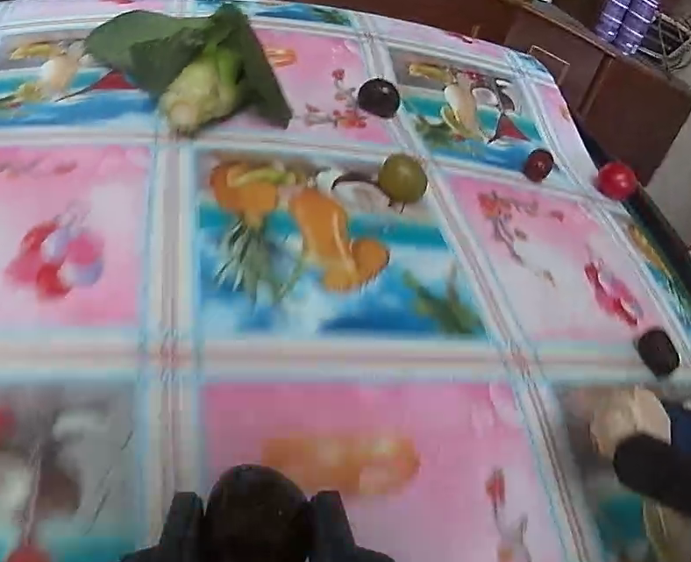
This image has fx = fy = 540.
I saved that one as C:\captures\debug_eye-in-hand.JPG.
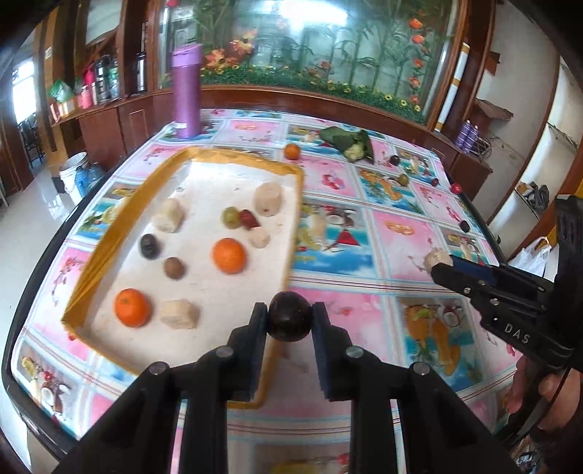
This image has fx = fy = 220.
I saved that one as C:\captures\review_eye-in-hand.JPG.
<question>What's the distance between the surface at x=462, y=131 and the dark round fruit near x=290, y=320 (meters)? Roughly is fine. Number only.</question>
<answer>1.67</answer>
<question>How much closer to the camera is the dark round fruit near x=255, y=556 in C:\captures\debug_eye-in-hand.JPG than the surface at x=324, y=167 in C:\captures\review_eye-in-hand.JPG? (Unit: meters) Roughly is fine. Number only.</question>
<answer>0.29</answer>
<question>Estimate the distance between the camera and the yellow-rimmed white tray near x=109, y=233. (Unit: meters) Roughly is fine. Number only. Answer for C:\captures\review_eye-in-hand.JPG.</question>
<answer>0.18</answer>
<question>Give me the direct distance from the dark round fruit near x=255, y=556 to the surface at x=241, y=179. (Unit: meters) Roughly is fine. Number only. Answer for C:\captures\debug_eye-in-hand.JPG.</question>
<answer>0.20</answer>
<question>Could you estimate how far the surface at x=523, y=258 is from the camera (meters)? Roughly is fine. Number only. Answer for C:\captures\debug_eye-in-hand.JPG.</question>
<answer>0.28</answer>
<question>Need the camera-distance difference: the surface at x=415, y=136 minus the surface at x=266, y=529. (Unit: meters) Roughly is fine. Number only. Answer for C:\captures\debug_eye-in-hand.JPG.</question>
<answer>0.24</answer>
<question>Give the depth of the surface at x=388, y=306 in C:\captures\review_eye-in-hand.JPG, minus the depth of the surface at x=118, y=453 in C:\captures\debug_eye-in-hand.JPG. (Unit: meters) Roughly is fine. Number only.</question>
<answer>0.08</answer>
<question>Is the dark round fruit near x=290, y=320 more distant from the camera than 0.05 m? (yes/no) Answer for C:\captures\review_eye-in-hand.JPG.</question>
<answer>Yes</answer>
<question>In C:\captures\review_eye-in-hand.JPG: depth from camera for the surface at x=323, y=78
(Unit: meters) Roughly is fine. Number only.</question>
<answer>1.00</answer>
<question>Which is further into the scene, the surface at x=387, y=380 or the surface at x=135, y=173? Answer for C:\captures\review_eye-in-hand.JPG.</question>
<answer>surface at x=135, y=173</answer>
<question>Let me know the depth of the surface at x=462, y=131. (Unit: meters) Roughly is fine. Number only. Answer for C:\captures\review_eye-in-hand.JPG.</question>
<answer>0.98</answer>
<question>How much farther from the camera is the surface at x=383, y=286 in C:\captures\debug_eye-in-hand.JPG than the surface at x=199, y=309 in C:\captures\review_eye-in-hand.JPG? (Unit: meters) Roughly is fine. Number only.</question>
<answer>0.04</answer>
